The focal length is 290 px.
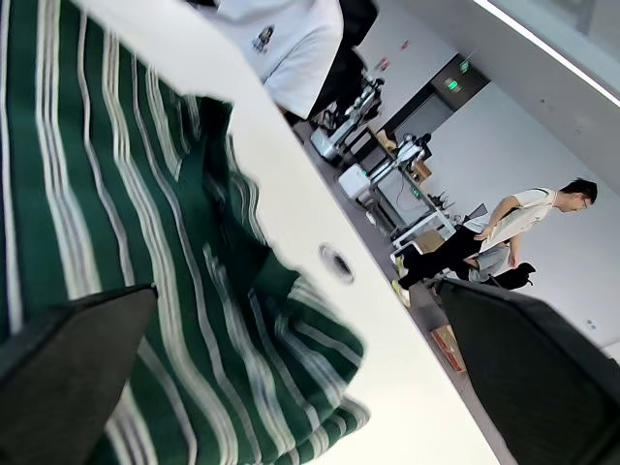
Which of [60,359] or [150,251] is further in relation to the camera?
[150,251]

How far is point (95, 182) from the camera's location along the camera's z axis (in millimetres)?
168

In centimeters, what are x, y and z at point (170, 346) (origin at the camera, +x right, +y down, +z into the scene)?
(-6.4, 4.3, 13.9)

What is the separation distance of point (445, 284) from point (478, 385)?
29 millimetres

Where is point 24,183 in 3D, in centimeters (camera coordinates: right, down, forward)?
(-13.3, -3.4, 13.8)

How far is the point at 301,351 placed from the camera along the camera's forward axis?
0.183 metres

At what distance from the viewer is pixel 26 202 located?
0.133 meters

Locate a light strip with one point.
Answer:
(541,44)

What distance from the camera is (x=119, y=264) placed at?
148mm

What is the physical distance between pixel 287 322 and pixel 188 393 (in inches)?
2.88

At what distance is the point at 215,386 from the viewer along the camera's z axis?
142mm

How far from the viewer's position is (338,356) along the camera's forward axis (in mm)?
188

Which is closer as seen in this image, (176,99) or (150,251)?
(150,251)

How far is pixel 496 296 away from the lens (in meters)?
0.071

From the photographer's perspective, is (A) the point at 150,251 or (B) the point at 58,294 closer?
(B) the point at 58,294

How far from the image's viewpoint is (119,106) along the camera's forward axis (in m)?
0.215

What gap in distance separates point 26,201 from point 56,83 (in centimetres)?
9.9

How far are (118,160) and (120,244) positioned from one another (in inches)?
2.71
